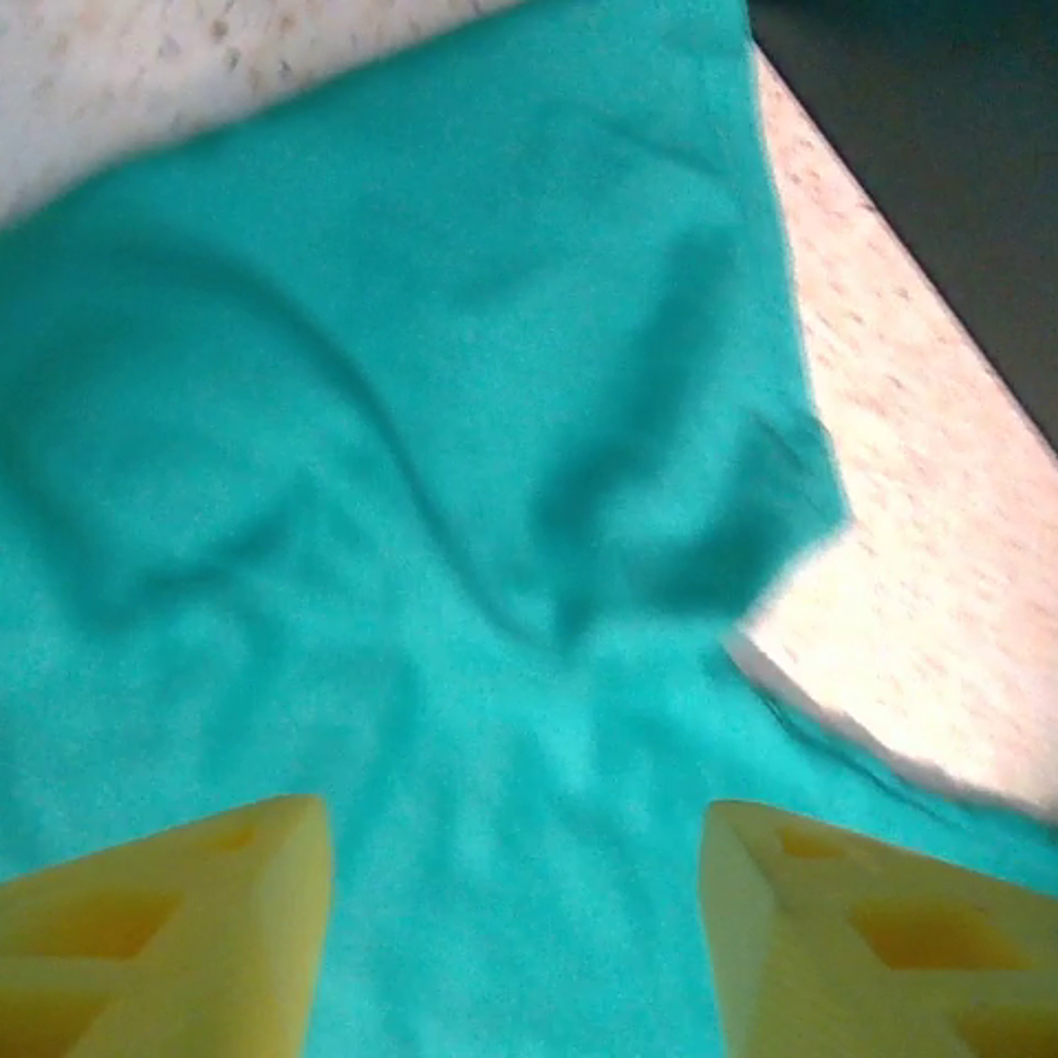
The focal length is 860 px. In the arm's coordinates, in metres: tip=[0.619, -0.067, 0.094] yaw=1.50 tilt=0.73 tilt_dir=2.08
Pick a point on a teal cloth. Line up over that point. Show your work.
Teal cloth: pixel (362, 452)
Spot straight below the gripper: (263, 686)
Gap right in the image ≈ 0.019 m
Gap up in the image ≈ 0.042 m
Image right, in the arm's axes = (cos(yaw), sin(yaw)) = (cos(1.50), sin(1.50)) = (0.071, 0.997)
Image up, in the arm's axes = (-sin(yaw), cos(yaw)) = (-0.997, 0.071)
Move = gap right × image right + gap up × image up = 0.019 × (0.071, 0.997) + 0.042 × (-0.997, 0.071) = (-0.041, 0.022) m
New position = tip + move = (0.619, -0.067) + (-0.041, 0.022) = (0.578, -0.045) m
Length of the move = √((-0.041)² + 0.022²) = 0.047 m
Lined up to begin with (within 0.02 m)? 0.047 ≥ 0.02, so no
